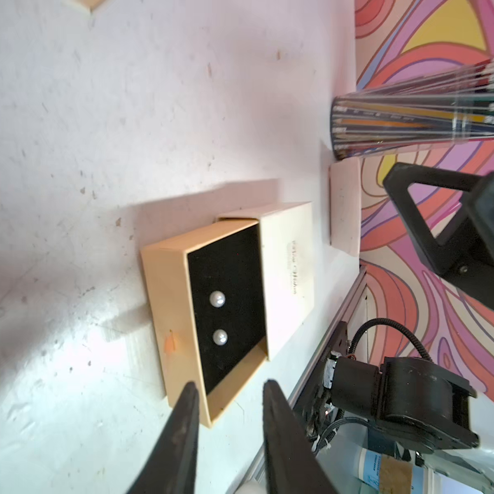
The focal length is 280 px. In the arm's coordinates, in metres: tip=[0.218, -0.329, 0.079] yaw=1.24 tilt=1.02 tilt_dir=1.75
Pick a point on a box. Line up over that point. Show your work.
Box: at (245, 258)
Going straight down, the gripper lands at: (116, 352)
Error right in the picture ≈ 0.063 m
Error up in the picture ≈ 0.039 m
Picture right, in the arm's axes = (cos(yaw), sin(yaw)) = (cos(1.24), sin(1.24)) = (0.325, 0.946)
Picture up, in the arm's axes = (-sin(yaw), cos(yaw)) = (-0.946, 0.325)
Move = error right × picture right + error up × picture up = 0.063 × (0.325, 0.946) + 0.039 × (-0.946, 0.325) = (-0.016, 0.072) m
Target = tip + move = (0.218, -0.329) + (-0.016, 0.072) = (0.202, -0.257) m
Length of the move = √((-0.016)² + 0.072²) = 0.074 m
Lined up before moving (within 0.02 m)? 0.074 ≥ 0.02, so no
